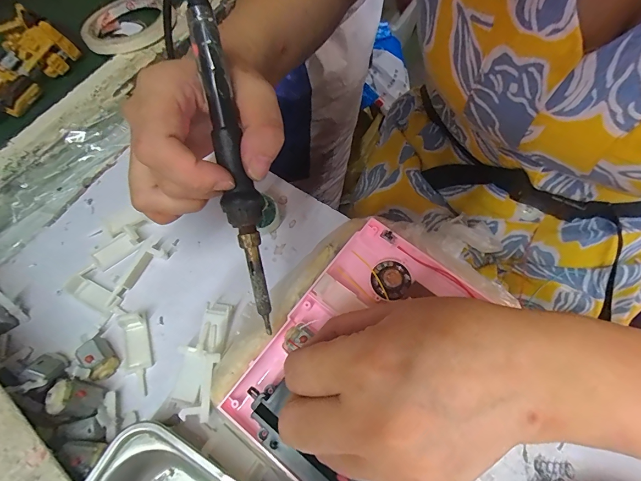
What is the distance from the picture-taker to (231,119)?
194mm

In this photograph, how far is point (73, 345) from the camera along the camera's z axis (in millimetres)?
263

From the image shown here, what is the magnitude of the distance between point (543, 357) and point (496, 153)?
0.715 ft

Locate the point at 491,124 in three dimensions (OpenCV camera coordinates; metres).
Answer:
(0.117, -0.079, 0.244)

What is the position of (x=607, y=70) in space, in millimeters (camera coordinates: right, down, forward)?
(144, -85, 178)

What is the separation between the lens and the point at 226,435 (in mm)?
239

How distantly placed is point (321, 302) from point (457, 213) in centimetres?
20.9

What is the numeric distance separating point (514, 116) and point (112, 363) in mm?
319

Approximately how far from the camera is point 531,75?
20.1cm

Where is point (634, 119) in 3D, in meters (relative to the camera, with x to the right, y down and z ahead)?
(0.164, -0.063, 0.186)

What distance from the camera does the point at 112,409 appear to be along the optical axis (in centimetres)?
24.4

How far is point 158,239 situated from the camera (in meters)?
0.30

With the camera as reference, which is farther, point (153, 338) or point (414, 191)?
point (414, 191)

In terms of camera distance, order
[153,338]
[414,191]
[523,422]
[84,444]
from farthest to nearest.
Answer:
[414,191] > [153,338] > [84,444] > [523,422]

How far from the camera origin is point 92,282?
28.7cm

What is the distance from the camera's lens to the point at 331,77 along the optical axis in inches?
22.18

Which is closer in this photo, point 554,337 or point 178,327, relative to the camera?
point 554,337

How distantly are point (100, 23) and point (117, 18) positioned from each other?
0.80 inches

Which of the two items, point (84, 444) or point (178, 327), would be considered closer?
point (84, 444)

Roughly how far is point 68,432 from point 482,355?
0.836 feet

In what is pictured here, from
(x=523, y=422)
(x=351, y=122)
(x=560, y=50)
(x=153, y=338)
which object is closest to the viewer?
(x=523, y=422)

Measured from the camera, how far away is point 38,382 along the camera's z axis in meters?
0.23

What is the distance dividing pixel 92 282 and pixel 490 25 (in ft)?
1.09
